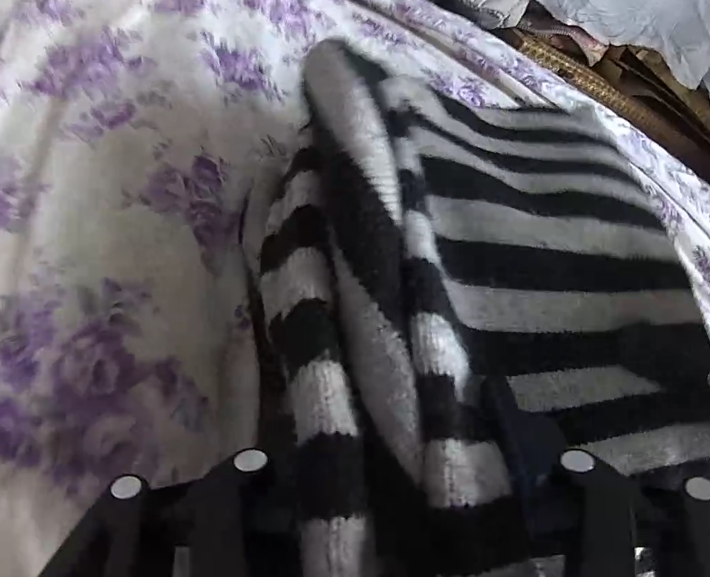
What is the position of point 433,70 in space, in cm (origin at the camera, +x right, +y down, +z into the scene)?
(5.6, -16.8, 29.2)

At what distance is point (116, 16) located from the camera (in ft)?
0.616

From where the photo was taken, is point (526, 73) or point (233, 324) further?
point (526, 73)

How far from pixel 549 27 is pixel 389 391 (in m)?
0.568

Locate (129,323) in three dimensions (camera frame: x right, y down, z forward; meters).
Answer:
(-0.069, 0.011, 0.116)

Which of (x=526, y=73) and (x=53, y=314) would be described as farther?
(x=526, y=73)

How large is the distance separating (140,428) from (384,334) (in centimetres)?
7.3

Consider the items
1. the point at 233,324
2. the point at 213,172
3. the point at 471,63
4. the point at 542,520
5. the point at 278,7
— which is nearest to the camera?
the point at 542,520

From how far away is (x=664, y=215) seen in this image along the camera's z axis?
31.6 cm

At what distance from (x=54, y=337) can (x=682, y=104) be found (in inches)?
31.46

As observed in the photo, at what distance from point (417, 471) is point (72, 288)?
0.113 metres

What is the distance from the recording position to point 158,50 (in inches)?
7.28

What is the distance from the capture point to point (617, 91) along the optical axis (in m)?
0.490

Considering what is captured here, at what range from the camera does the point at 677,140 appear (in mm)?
535

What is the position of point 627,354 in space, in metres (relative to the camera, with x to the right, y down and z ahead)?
(0.083, 0.021, 0.110)

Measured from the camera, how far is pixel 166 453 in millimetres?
102

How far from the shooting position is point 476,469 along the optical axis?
0.076 metres

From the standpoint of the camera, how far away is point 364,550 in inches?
2.67

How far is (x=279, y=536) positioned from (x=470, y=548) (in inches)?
1.39

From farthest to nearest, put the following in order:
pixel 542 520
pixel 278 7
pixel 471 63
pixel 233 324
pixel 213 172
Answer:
1. pixel 471 63
2. pixel 278 7
3. pixel 213 172
4. pixel 233 324
5. pixel 542 520

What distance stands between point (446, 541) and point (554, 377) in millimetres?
61

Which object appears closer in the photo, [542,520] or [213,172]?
[542,520]

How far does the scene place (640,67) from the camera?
0.464 metres
